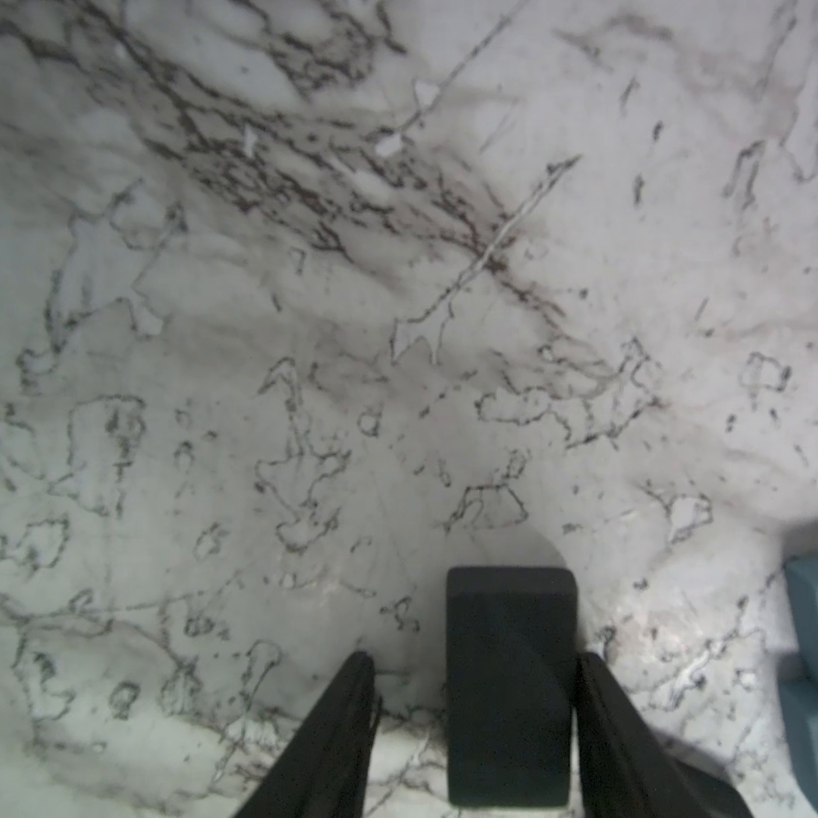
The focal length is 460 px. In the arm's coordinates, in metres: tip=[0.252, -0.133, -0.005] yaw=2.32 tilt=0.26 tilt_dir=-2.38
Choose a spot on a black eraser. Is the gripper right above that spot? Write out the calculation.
Black eraser: pixel (508, 680)
Spot straight below the gripper: (467, 675)
Error right in the picture ≈ 0.008 m
Error up in the picture ≈ 0.007 m
Picture right, in the arm's axes = (cos(yaw), sin(yaw)) = (cos(2.32), sin(2.32)) = (-0.681, 0.732)
Picture up, in the arm's axes = (-sin(yaw), cos(yaw)) = (-0.732, -0.681)
Move = error right · picture right + error up · picture up = 0.008 · (-0.681, 0.732) + 0.007 · (-0.732, -0.681) = (-0.011, 0.001) m
Goal = tip + move = (0.252, -0.133) + (-0.011, 0.001) = (0.241, -0.132) m
Distance to move = √((-0.011)² + 0.001²) = 0.011 m
Lined up (within 0.02 m)? 0.011 < 0.02, so yes
